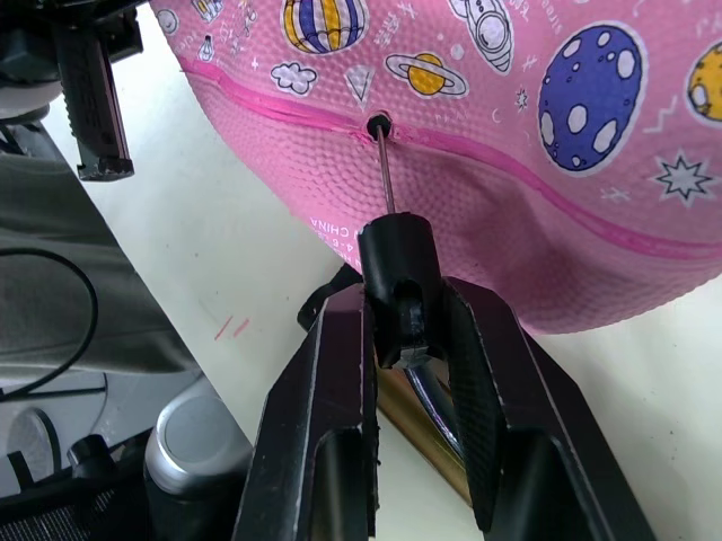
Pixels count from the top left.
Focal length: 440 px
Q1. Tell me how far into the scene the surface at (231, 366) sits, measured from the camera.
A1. 267 millimeters.

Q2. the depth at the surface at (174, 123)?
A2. 299 millimeters.

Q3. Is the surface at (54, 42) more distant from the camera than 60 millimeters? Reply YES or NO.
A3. YES.

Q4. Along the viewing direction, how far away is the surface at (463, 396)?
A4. 75 millimeters.

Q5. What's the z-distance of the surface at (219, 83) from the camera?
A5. 131 millimeters.

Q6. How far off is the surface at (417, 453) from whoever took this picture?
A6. 203 millimeters.

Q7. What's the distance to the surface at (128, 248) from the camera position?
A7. 325 millimeters.

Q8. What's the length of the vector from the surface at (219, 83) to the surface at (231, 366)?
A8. 182 millimeters.

